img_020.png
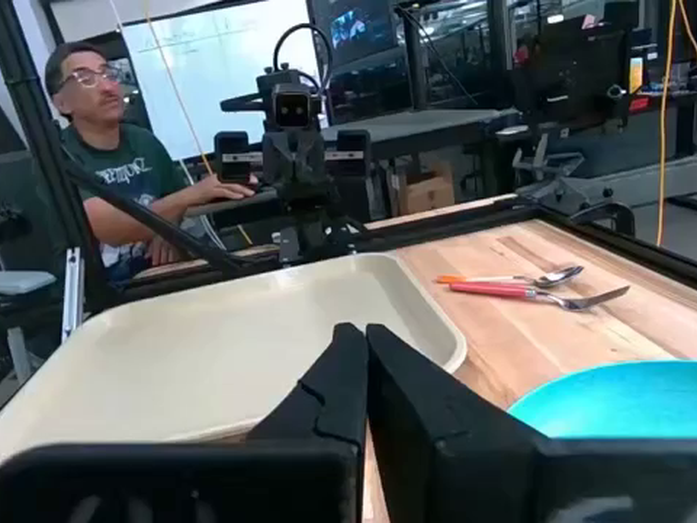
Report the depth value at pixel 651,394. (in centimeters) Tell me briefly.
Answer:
34.1 cm from the camera.
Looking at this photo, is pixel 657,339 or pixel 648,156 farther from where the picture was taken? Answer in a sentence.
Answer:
Pixel 648,156 is deeper.
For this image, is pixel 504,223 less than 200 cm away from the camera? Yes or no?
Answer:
yes
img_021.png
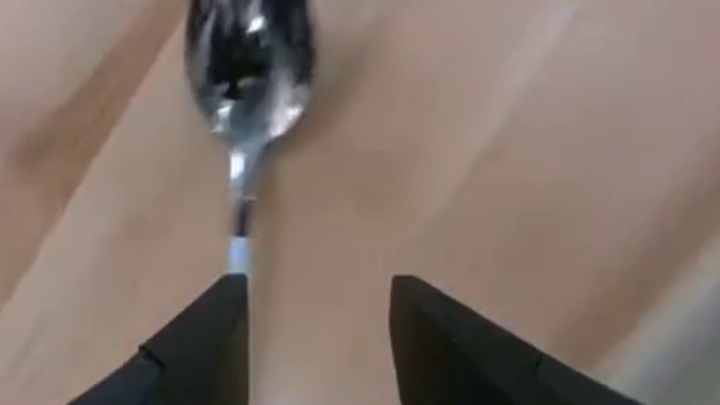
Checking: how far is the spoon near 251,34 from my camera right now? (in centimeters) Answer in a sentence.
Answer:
It's about 15.5 cm away.
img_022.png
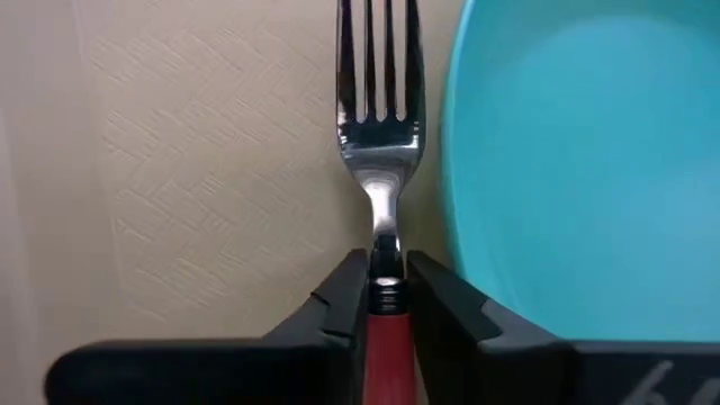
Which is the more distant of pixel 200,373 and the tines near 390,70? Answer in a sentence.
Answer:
The tines near 390,70 are the more distant one.
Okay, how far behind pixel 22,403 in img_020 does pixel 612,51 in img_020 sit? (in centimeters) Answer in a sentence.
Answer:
Depth difference is 174.9 cm.
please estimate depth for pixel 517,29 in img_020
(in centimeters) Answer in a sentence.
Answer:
It's roughly 283.7 cm from the lens.
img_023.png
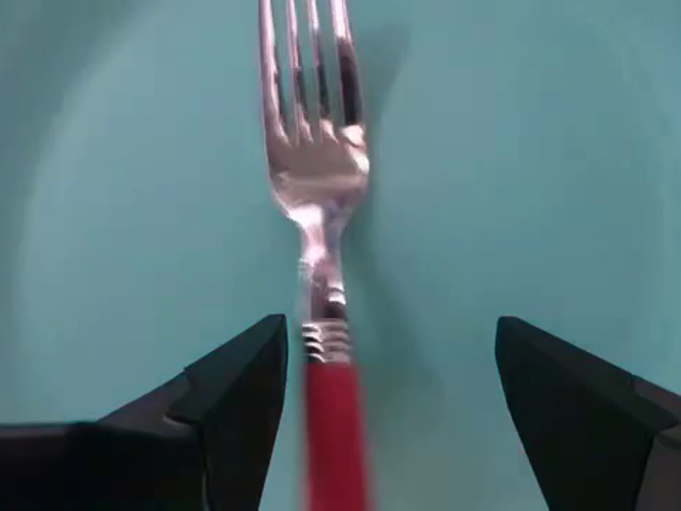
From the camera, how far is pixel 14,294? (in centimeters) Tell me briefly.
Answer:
13.0 cm, roughly.
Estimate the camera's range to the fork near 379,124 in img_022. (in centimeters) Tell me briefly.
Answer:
Roughly 10.3 cm from the viewpoint.
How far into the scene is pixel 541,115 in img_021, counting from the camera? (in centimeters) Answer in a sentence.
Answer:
It's roughly 17.4 cm from the lens.
